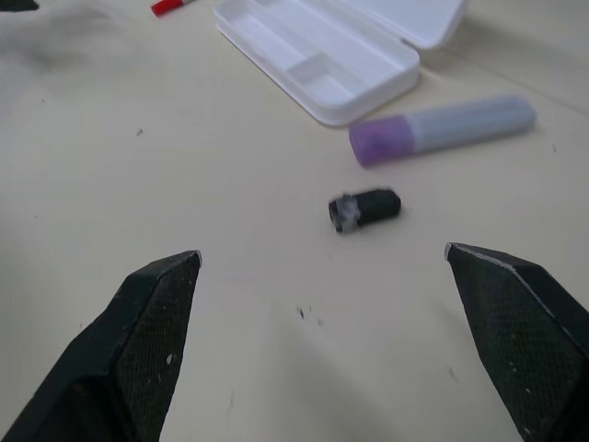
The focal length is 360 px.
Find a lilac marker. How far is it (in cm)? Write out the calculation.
Location: (409, 133)
Endpoints: (353, 146), (533, 110)
Span in the image = sqrt((533 - 353)**2 + (146 - 110)**2) = 184 px
Physical span ~ 11.3 cm
Distance = focal length * physical span / span in the image = 360 * 11.3 / 184 = 22.1 cm
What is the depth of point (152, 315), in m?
0.068
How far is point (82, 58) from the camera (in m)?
0.323
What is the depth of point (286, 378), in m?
0.149
